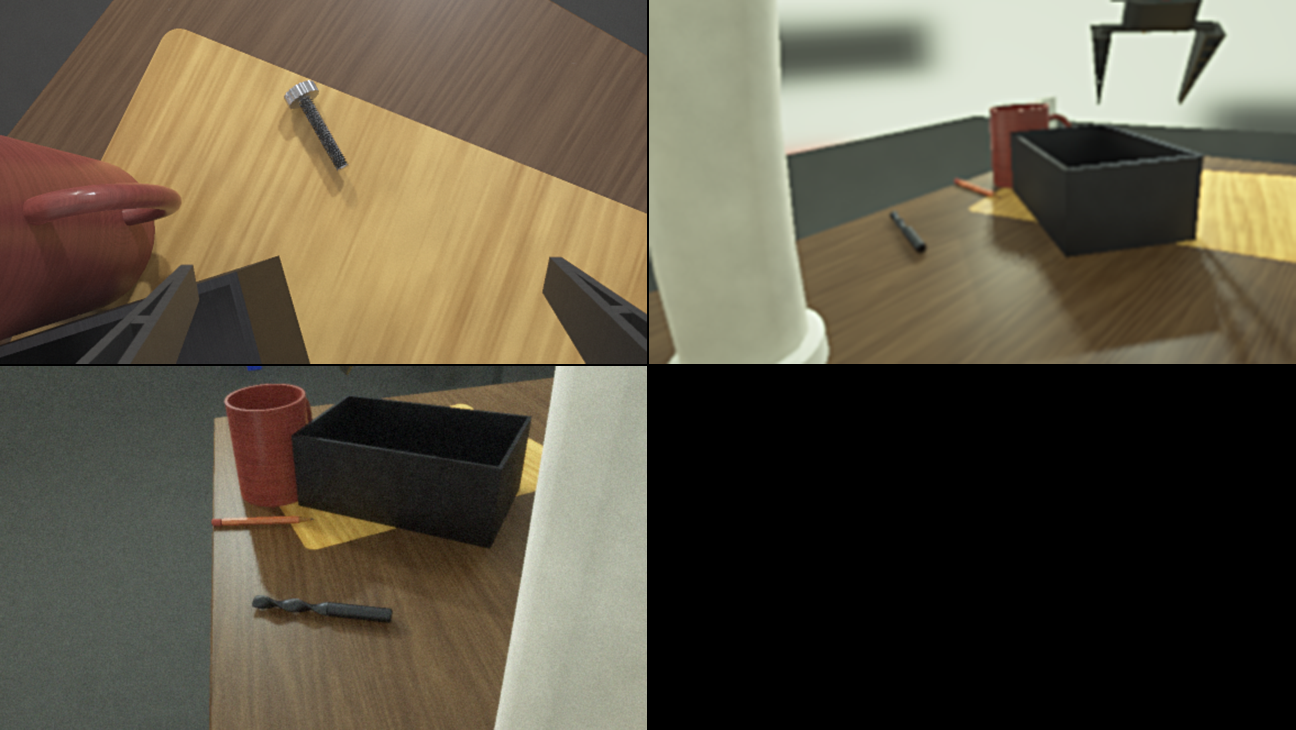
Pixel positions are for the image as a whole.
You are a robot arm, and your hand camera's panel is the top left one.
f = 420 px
Along the approach direction, how far must the gripper still advance to reach the mug?
4.0 cm
Give the horizontal offset in the image from the fingertips to the mug.
Left by 11.5 cm
Relative to where the hand is now, is the bolt left or right?
Left
how far is the bolt off the gripper line vertically in the hand cam
Up by 2.3 cm
Advance the TCP 20 cm along its approach direction: would it remain short of the bolt? Reply YES or NO.
NO
